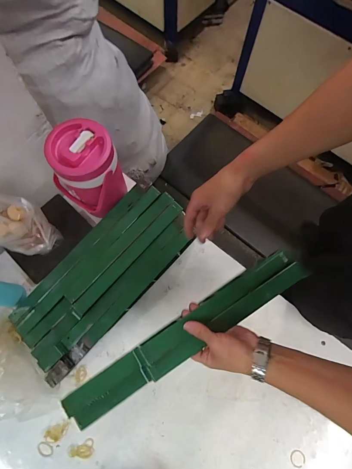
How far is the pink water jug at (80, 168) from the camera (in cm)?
65.1
